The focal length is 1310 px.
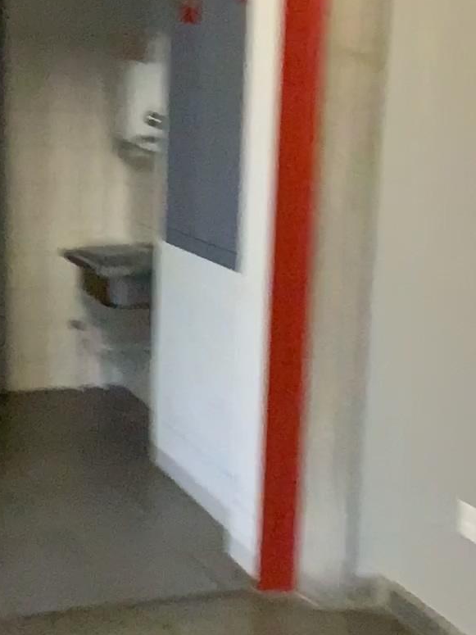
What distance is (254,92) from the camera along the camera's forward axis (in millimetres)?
3590

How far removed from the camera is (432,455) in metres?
3.36

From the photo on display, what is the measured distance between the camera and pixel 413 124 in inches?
130

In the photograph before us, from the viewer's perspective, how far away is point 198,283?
166 inches

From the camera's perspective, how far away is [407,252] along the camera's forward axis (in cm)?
338

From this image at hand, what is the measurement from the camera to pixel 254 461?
11.8 ft

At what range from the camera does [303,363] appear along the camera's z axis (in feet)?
11.2

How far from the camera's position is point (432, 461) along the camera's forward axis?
3.36 metres
